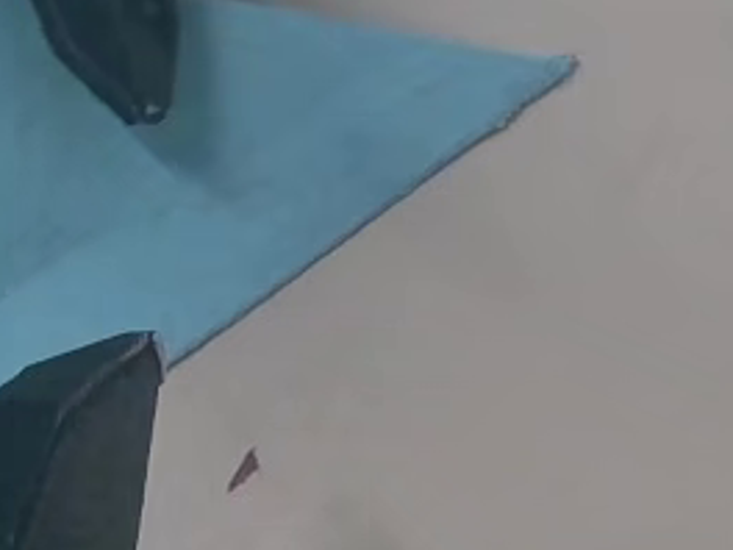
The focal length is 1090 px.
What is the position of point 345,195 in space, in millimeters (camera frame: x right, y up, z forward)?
(-4, 14, 195)

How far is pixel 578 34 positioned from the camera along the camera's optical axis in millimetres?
219

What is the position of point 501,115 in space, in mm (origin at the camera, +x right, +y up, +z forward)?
(25, 30, 201)

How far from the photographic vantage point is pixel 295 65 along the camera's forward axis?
213mm

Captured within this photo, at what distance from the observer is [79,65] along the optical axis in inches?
6.88

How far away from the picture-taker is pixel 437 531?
0.17 metres

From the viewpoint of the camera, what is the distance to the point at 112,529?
8.7 centimetres

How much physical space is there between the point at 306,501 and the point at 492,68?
89mm

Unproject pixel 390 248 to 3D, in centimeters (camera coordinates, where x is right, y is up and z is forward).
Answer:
(0.4, 0.5, 19.5)

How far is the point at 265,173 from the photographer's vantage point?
0.20 m

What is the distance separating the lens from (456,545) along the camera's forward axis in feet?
0.54

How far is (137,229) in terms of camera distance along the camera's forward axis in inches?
7.72

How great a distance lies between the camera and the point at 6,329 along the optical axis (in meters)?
0.19
